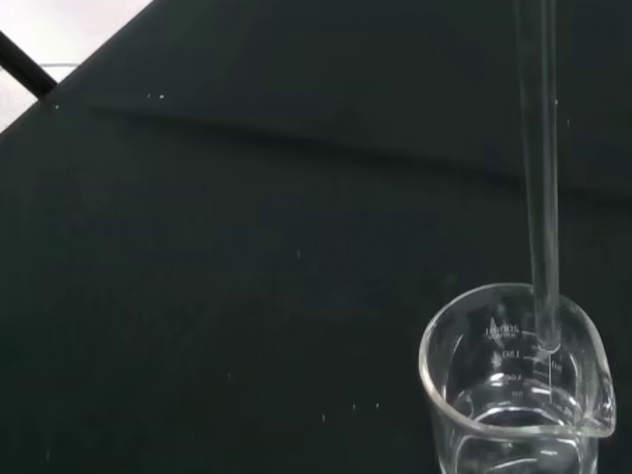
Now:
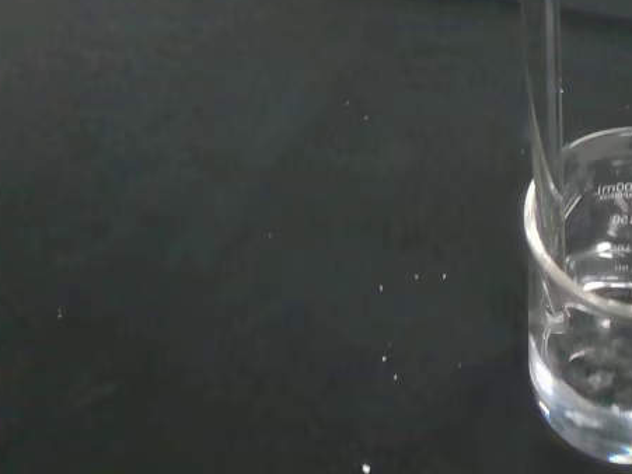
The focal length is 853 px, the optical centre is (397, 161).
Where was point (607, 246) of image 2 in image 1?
[500, 376]
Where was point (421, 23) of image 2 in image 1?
[363, 184]
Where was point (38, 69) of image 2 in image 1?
[32, 234]
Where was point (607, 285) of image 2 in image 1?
[505, 409]
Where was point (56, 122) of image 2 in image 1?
[46, 282]
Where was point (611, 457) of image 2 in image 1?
out of view
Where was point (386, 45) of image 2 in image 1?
[333, 204]
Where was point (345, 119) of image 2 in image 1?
[296, 271]
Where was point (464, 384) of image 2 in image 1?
out of view
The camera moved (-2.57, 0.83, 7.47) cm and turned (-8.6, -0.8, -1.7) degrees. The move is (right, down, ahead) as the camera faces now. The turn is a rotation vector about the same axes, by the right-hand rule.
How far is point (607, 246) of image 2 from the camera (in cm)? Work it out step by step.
In image 1: (500, 376)
Lens distortion: small
Without the rotation = (500, 376) rotated by (8.6, 0.8, 1.7) degrees = (505, 247)
Disparity in x = 505 - 607 = -102 px
Pixels from centre = 505 - 397 = 108 px
Depth = (focal length * move right - pixels from centre * move ahead) / disparity = (853 * (-2.57) - 108 * 7.47) / (-102) = (-2192.21 - 806.76) / (-102) = -2998.97 / (-102) = 29.4 cm
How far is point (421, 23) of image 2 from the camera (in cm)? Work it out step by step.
In image 1: (363, 184)
Lens distortion: small
Without the rotation = (363, 184) rotated by (8.6, 0.8, 1.7) degrees = (376, 55)
Disparity in x = 376 - 421 = -45 px
Pixels from centre = 376 - 397 = -21 px
Depth = (focal length * move right - pixels from centre * move ahead) / disparity = (853 * (-2.57) - (-21) * 7.47) / (-45) = (-2192.21 - (-156.87)) / (-45) = -2035.34 / (-45) = 45.2 cm
